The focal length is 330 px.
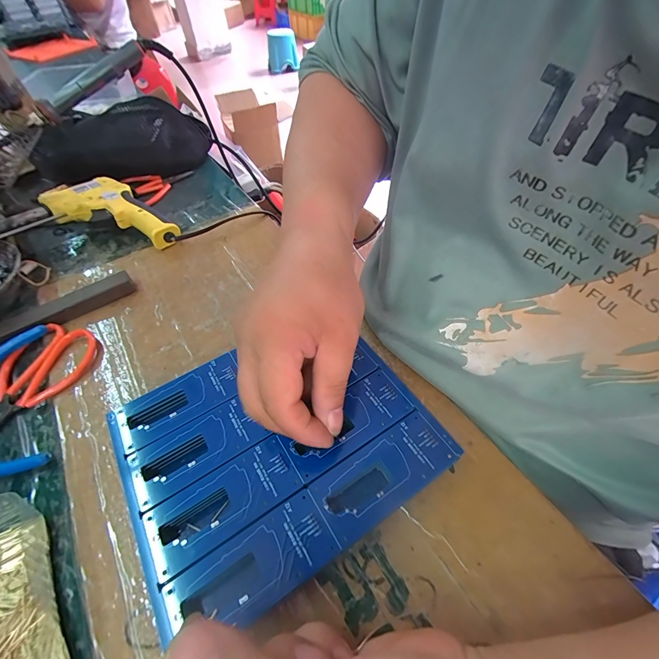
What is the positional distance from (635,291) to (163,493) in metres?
0.29

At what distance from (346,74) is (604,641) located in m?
0.39

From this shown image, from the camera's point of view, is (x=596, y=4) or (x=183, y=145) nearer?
(x=596, y=4)

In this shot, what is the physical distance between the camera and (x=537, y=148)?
0.18 meters

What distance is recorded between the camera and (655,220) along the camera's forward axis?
0.15 m

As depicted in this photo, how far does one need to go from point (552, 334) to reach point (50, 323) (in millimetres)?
406

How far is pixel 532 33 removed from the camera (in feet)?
0.55

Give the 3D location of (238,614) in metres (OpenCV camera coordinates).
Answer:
(-0.047, 0.146, 0.171)

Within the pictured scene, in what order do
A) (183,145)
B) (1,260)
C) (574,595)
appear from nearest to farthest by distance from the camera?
(574,595)
(1,260)
(183,145)

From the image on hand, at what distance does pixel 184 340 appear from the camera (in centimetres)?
30.5

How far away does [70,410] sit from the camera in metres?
0.27

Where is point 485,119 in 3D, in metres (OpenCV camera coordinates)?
(0.091, -0.123, 0.196)

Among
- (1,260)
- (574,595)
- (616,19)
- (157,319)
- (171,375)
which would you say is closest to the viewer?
(616,19)

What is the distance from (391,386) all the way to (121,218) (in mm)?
362

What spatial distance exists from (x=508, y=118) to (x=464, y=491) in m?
0.23

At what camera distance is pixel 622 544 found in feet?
0.99

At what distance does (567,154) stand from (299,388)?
18.8cm

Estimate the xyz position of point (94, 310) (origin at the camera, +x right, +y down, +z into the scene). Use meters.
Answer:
(-0.230, -0.018, 0.328)

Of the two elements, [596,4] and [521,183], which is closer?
[596,4]

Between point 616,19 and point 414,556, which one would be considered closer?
point 616,19

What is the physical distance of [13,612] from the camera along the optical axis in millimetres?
185

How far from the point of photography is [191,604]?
175 mm

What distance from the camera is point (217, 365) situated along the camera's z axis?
0.27 metres
